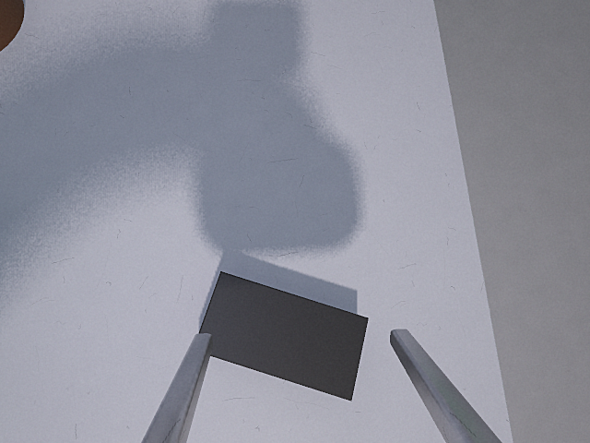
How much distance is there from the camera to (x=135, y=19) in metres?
0.25

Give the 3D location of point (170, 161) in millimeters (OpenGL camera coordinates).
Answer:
(-84, 40, -223)

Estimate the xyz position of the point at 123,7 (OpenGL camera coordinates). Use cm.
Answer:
(-13.4, 16.6, -25.6)

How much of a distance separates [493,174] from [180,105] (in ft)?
4.15

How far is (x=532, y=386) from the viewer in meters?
1.03

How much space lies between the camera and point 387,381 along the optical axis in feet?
0.66

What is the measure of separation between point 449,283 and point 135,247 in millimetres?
200

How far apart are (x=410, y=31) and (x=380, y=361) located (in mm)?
256

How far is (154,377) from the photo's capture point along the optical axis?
0.18 meters

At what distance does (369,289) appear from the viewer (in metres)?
0.21

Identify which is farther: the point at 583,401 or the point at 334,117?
the point at 583,401

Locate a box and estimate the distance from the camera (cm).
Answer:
(285,335), 17.9 cm

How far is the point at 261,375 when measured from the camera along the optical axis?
19.2cm

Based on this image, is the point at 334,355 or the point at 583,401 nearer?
the point at 334,355

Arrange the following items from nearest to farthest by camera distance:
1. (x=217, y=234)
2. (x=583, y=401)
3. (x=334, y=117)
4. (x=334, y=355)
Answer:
1. (x=334, y=355)
2. (x=217, y=234)
3. (x=334, y=117)
4. (x=583, y=401)

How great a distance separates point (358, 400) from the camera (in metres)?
0.20

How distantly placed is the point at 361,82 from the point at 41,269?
25.3 centimetres

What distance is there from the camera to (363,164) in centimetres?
24.2
